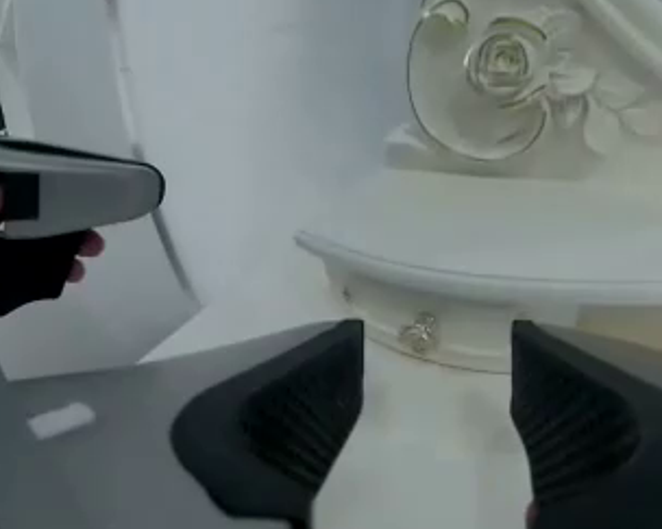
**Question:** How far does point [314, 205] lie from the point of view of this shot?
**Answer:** 49.3 centimetres.

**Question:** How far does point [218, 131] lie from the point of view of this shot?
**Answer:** 58.7 centimetres.

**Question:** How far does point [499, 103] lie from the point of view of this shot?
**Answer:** 19.1 centimetres.

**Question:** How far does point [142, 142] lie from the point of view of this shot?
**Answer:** 87.4 centimetres.

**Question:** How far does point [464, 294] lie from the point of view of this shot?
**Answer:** 15.6 centimetres.

